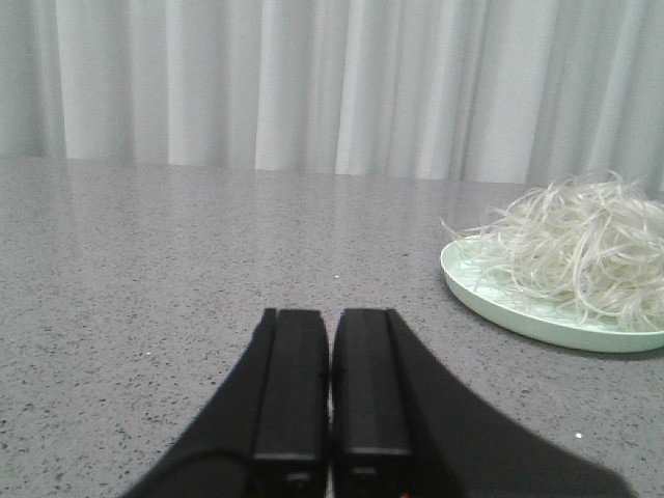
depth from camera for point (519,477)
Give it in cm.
About 6.1 centimeters.
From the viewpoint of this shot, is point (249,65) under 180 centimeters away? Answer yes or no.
Yes
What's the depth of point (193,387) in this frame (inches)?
The camera is 10.8 inches from point (193,387).
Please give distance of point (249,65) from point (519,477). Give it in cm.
About 76.9 centimeters.
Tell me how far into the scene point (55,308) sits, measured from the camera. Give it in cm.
It's about 34.6 centimeters away.
